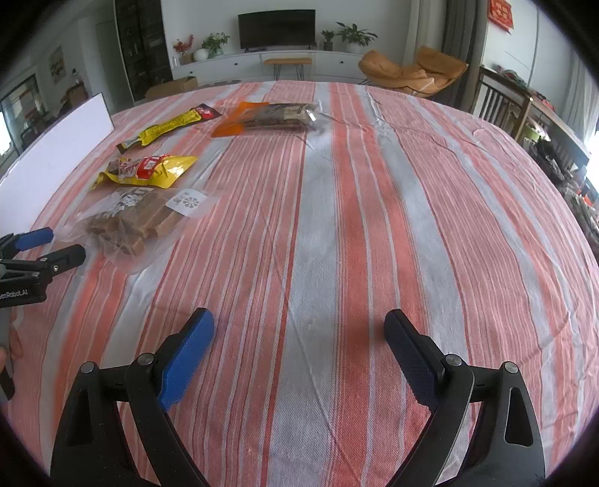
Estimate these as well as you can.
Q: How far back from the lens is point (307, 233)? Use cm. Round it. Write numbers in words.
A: fifteen centimetres
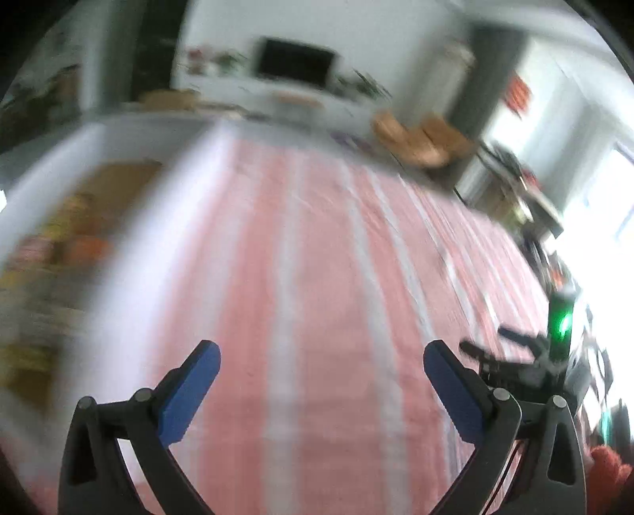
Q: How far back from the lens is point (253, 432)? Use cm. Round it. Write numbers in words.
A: eighteen centimetres
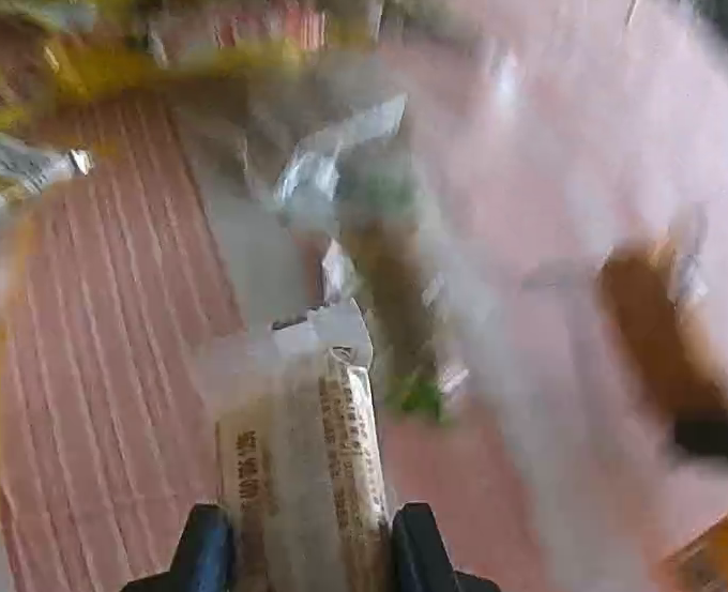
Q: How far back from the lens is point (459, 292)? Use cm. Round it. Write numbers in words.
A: twenty-five centimetres
